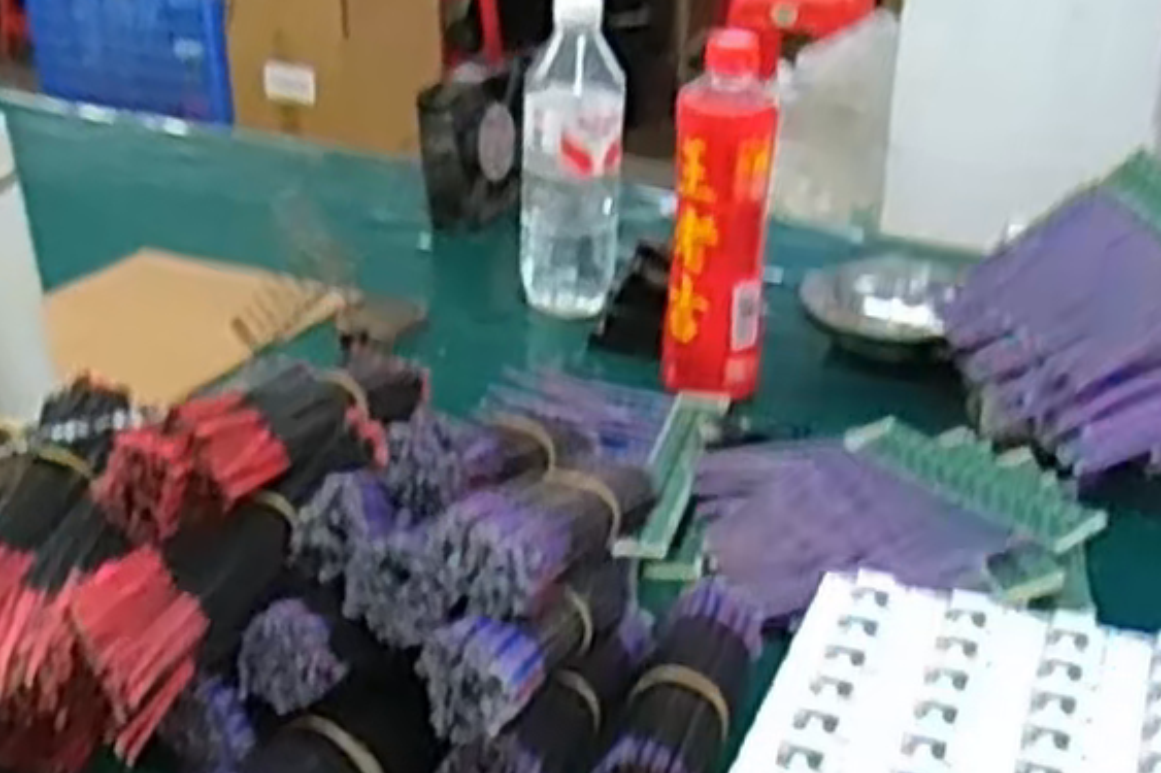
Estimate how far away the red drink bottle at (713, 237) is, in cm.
92.7
